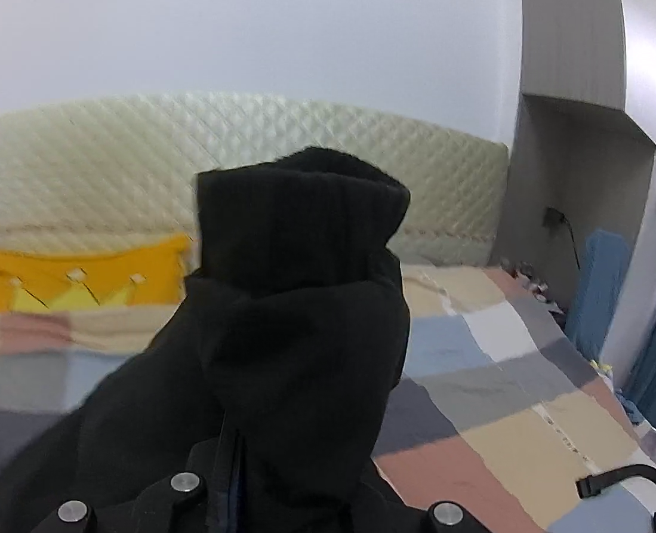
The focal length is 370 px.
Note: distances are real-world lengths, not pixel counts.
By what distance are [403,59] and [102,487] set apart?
128.4 cm

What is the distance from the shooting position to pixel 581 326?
0.953 m

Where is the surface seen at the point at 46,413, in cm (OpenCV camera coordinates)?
(-44.7, 22.8, 42.7)

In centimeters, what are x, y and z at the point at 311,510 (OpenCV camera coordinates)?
(-0.2, 4.9, 6.3)

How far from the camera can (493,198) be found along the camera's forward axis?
4.001 feet

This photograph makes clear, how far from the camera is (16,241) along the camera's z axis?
771 mm

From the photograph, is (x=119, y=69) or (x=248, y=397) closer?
(x=248, y=397)

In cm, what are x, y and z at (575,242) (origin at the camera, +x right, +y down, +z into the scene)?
(105.7, -13.8, 129.6)

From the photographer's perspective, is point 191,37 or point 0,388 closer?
point 0,388

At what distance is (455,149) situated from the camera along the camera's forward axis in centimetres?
111.7

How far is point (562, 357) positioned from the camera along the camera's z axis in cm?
83.2

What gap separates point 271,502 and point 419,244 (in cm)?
117.3

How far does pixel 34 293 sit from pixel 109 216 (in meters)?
0.317

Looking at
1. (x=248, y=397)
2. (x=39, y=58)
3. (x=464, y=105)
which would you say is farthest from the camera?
(x=464, y=105)

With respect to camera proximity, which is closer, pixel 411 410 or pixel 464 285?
pixel 411 410

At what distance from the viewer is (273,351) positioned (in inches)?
2.90

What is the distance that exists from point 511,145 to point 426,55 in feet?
1.473

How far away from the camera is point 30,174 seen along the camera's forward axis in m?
0.747

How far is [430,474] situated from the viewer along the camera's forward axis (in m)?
0.480

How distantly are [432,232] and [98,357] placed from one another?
3.372 feet

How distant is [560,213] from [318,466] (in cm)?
165.7

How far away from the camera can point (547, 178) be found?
51.28 inches

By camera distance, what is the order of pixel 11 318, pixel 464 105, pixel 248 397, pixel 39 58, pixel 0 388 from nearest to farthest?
pixel 248 397
pixel 0 388
pixel 11 318
pixel 39 58
pixel 464 105
